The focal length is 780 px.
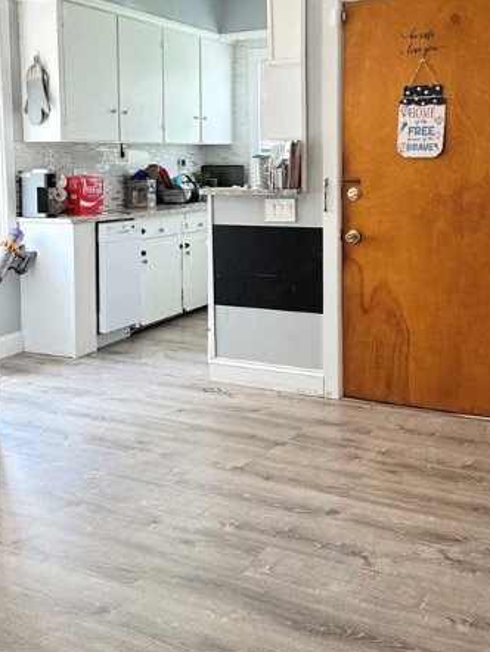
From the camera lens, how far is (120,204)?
593cm

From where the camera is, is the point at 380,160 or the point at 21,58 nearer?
the point at 380,160

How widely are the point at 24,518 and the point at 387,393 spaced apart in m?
1.99

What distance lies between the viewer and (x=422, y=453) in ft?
11.4

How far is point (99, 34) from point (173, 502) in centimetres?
346

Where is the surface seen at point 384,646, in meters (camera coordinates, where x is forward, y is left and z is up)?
(2.16, -0.36, -0.83)

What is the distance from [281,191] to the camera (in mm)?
3996

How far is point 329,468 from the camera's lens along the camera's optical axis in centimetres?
330

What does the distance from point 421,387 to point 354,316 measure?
1.56 ft

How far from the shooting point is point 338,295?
4.05 meters

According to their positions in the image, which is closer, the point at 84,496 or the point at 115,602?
the point at 115,602

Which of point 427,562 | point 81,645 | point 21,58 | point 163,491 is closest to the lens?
point 81,645

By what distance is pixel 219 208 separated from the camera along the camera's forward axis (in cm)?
432

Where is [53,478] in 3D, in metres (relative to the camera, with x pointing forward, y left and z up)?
(3.19, 0.77, -0.61)

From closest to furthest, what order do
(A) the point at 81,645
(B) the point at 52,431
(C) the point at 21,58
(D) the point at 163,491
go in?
1. (A) the point at 81,645
2. (D) the point at 163,491
3. (B) the point at 52,431
4. (C) the point at 21,58

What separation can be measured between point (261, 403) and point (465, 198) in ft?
4.75

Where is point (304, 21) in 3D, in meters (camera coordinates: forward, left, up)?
(3.86, -0.31, 1.55)

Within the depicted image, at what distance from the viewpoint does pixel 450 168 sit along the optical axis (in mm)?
3731

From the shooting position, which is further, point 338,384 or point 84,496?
point 338,384

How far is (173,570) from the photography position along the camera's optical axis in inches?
98.8

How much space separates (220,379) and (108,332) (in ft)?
3.85

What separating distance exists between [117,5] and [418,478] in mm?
3826

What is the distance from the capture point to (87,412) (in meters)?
3.98
